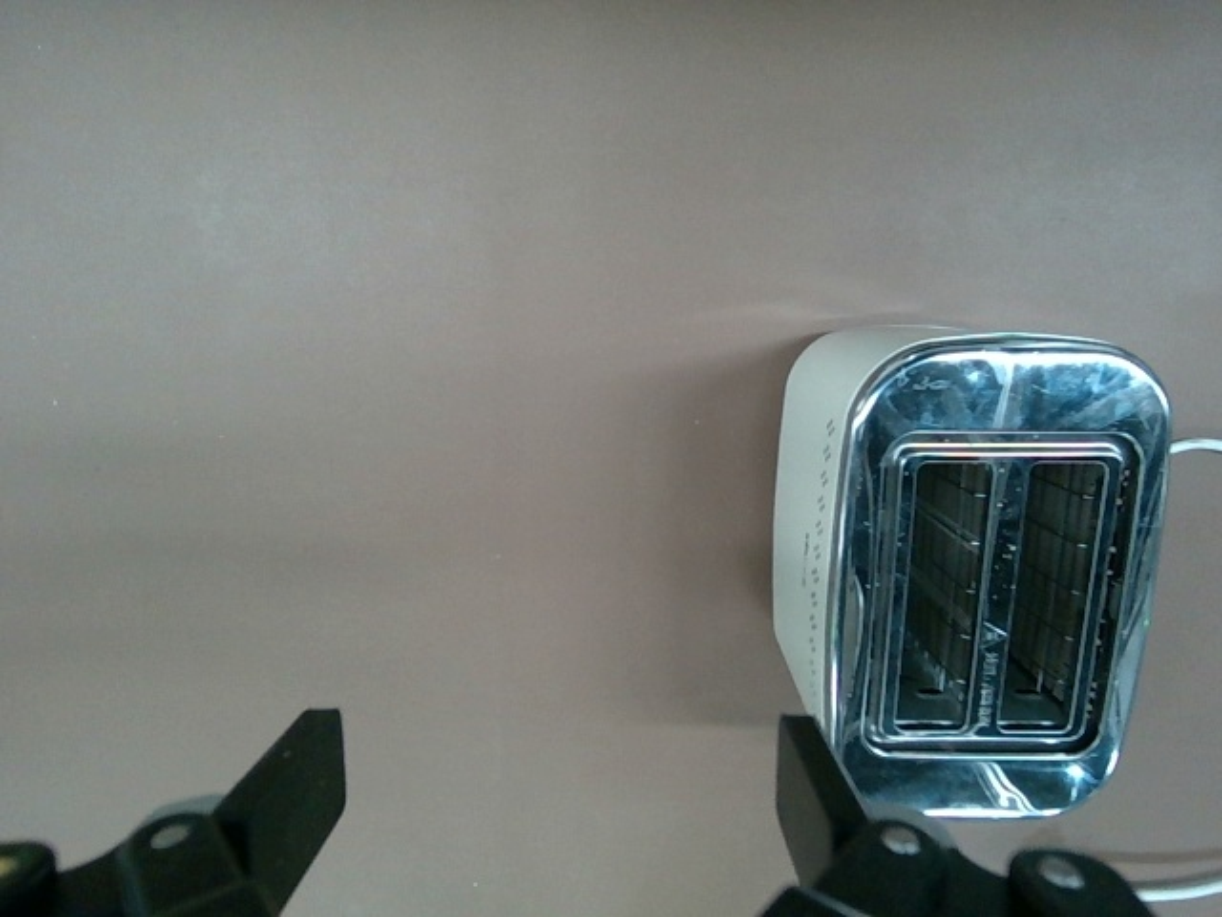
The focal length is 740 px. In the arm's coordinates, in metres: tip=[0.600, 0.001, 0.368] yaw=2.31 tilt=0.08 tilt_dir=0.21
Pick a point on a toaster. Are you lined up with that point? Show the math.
Toaster: at (974, 478)
Where the gripper would land: (616, 451)
Error right in the image: about 0.178 m
Error up in the image: about 0.015 m (measured in the arm's xy plane; from this camera angle, the point appears below the landing spot)
Image right, in the arm's axes = (cos(yaw), sin(yaw)) = (cos(2.31), sin(2.31)) = (-0.674, 0.739)
Image up, in the arm's axes = (-sin(yaw), cos(yaw)) = (-0.739, -0.674)
Move = error right * image right + error up * image up = 0.178 * (-0.674, 0.739) + 0.015 * (-0.739, -0.674) = (-0.131, 0.121) m
Target = tip + move = (0.600, 0.001) + (-0.131, 0.121) = (0.469, 0.122) m
Distance to move = sqrt((-0.131)^2 + 0.121^2) = 0.178 m
Lined up (within 0.02 m)? 0.178 >= 0.02, so no
